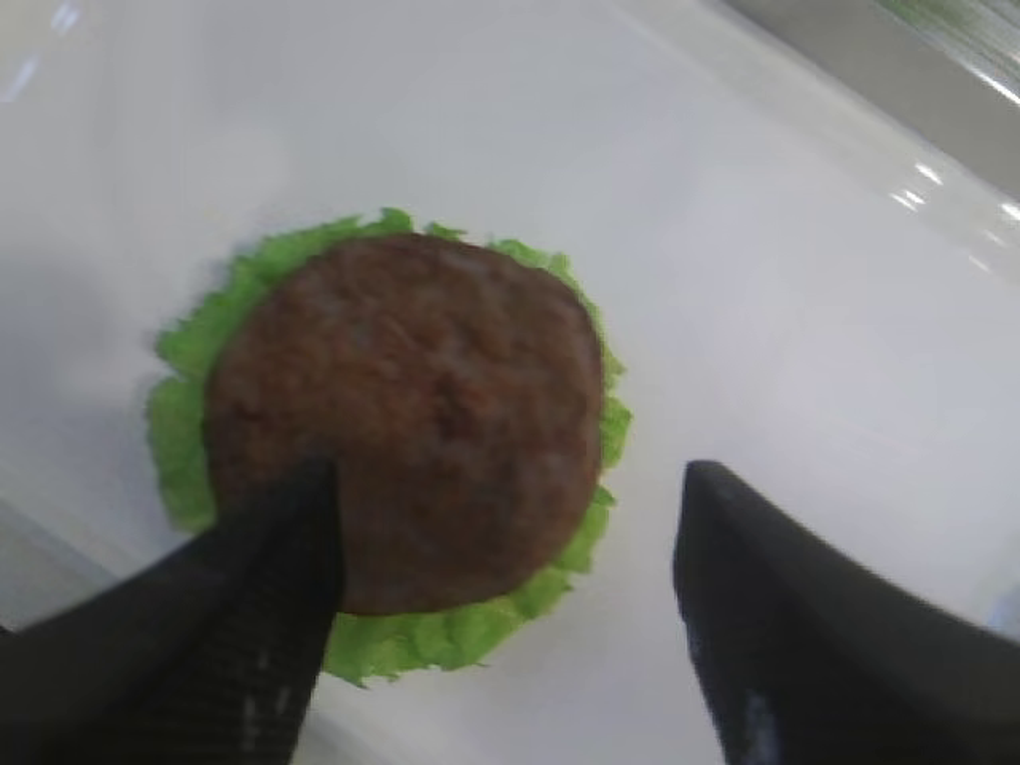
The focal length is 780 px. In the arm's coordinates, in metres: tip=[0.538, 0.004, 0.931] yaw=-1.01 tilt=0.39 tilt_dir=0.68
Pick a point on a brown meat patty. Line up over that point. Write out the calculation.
Brown meat patty: pixel (434, 362)
Where the gripper would land: (520, 471)
Error right in the image ~ -0.020 m
Error up in the image ~ 0.024 m
Image right, in the arm's axes = (cos(yaw), sin(yaw)) = (cos(-1.01), sin(-1.01)) = (0.532, -0.847)
Image up, in the arm's axes = (-sin(yaw), cos(yaw)) = (0.847, 0.532)
Move = error right * image right + error up * image up = -0.020 * (0.532, -0.847) + 0.024 * (0.847, 0.532) = (0.010, 0.030) m
Goal = tip + move = (0.538, 0.004) + (0.010, 0.030) = (0.548, 0.034) m
Length of the move = sqrt(0.010**2 + 0.030**2) = 0.032 m
Already lined up (within 0.02 m)? 0.032 >= 0.02, so no
